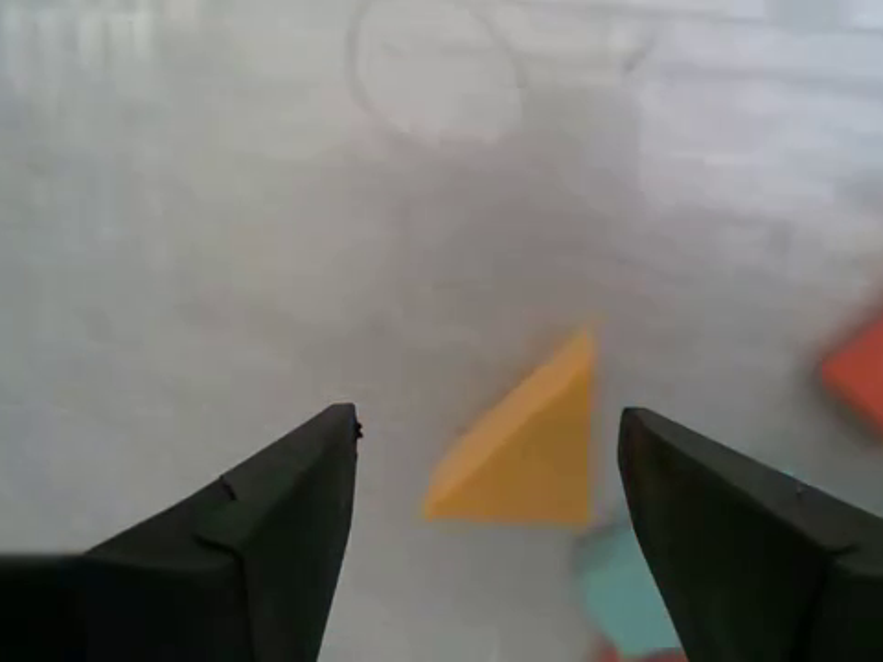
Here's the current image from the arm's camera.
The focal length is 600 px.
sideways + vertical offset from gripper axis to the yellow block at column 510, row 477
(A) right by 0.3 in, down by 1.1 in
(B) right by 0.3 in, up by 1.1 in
A

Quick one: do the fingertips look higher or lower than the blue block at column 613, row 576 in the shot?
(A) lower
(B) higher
B

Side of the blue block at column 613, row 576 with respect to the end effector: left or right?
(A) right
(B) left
A

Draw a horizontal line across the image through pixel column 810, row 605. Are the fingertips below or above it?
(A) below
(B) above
B

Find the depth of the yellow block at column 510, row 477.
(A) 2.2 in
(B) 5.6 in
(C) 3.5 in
B

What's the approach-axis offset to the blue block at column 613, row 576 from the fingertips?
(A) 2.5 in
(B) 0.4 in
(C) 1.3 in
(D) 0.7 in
C

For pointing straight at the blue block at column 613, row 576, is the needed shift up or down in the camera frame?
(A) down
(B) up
A

